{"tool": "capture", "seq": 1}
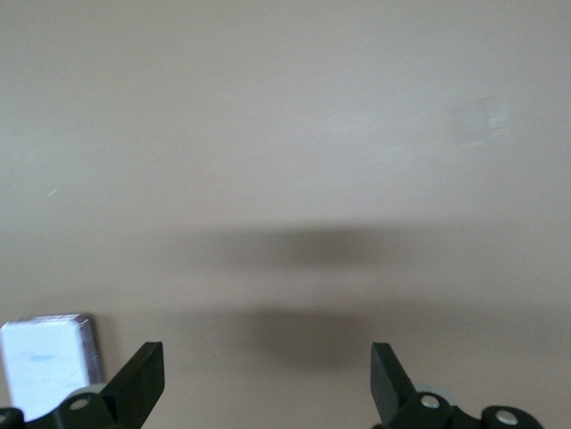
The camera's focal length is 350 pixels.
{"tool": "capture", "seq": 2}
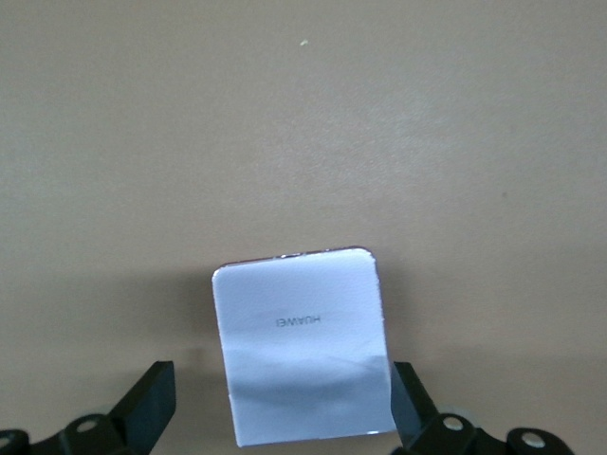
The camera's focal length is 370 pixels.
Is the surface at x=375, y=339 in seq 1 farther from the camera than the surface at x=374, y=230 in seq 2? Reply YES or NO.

YES

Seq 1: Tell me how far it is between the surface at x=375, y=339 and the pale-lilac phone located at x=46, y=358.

0.258 meters

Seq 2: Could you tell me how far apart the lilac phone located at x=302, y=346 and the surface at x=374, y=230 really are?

0.063 meters

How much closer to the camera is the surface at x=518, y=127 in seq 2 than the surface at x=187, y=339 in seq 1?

0.101 meters

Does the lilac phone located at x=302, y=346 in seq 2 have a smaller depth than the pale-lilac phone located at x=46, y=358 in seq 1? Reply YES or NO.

YES

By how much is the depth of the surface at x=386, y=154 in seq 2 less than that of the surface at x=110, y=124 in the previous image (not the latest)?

0.093 meters

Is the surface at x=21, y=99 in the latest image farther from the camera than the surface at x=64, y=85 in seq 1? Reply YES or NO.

NO

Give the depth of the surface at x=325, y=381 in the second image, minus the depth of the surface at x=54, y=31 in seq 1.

-0.104 meters

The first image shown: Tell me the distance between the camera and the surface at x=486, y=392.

0.241 meters

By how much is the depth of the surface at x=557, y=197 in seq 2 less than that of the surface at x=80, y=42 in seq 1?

0.090 meters

